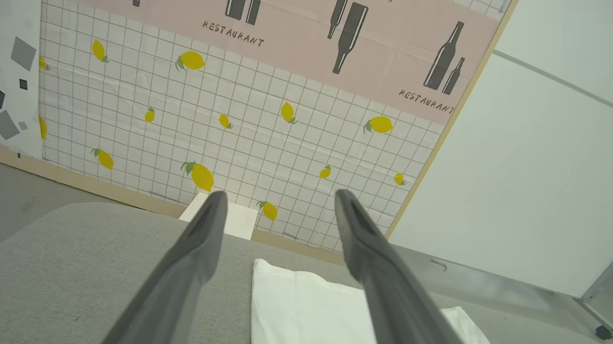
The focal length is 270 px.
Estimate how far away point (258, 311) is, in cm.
32.3
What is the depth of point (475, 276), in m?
1.249
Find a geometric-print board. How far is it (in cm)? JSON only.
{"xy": [172, 123], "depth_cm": 87.9}
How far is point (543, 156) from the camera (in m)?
0.986
